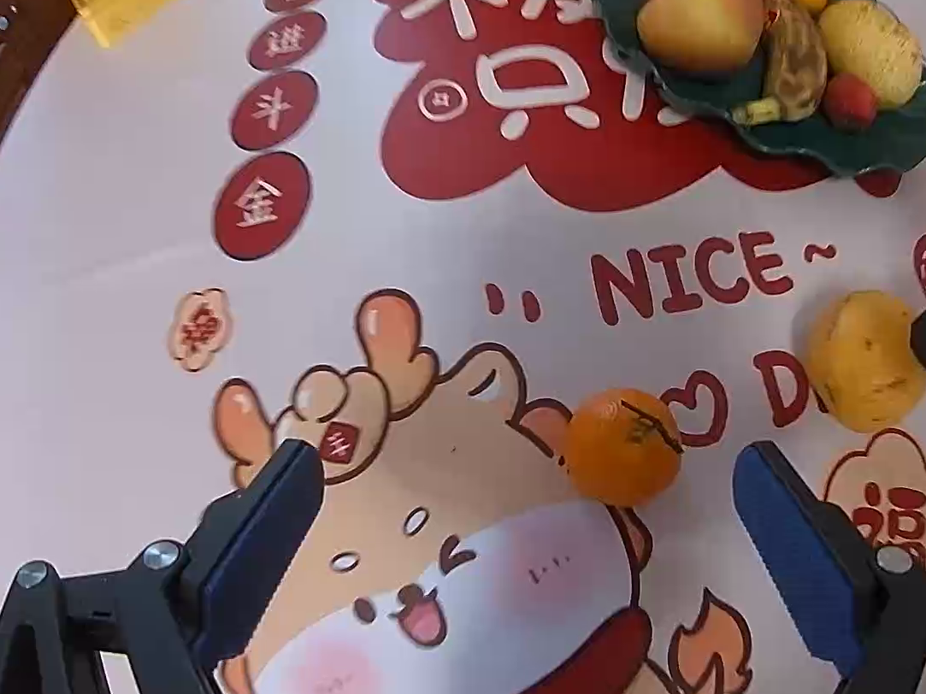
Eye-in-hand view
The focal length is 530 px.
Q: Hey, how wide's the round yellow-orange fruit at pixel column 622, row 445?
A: 0.037 m.
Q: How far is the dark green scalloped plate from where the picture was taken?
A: 0.236 m.
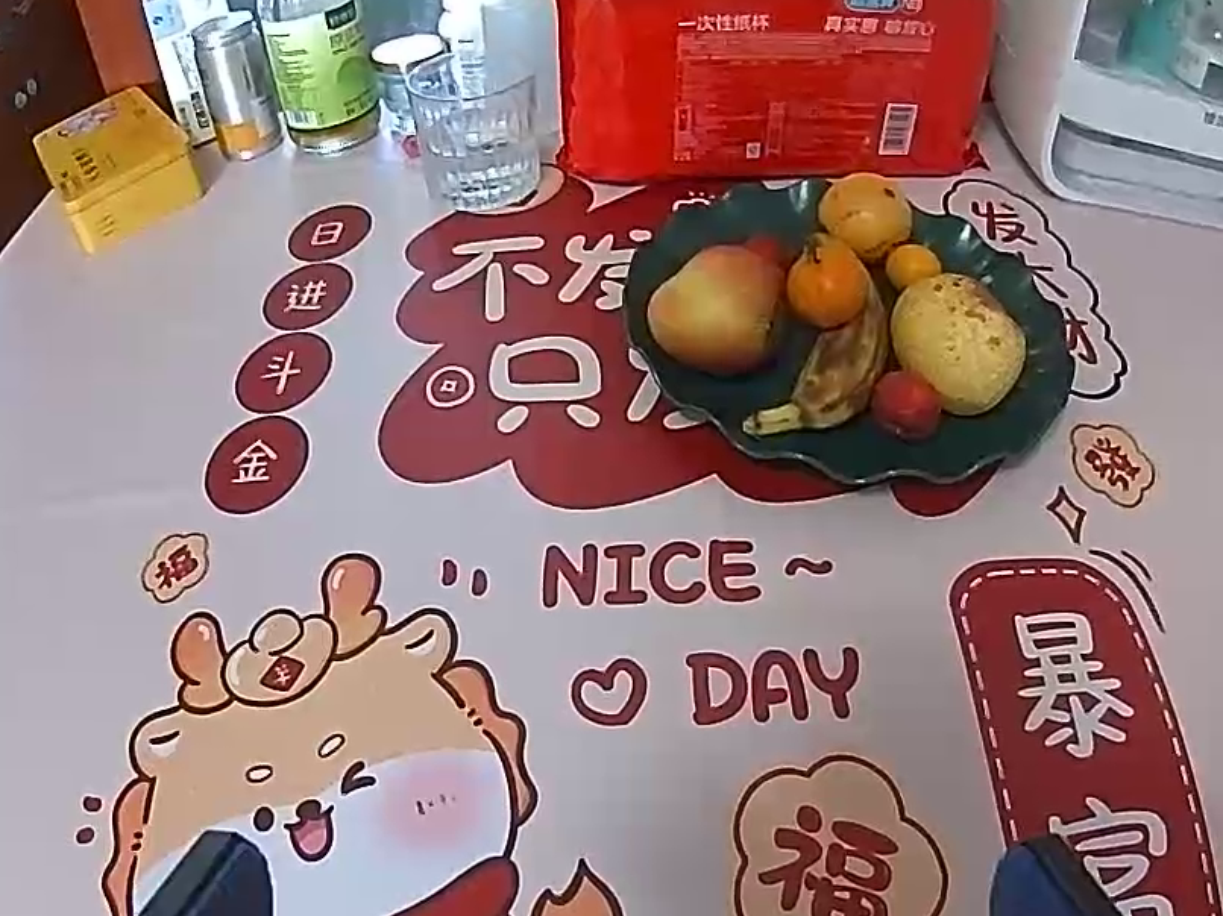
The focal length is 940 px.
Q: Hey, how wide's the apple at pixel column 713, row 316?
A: 0.060 m.
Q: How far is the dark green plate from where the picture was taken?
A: 0.415 m.
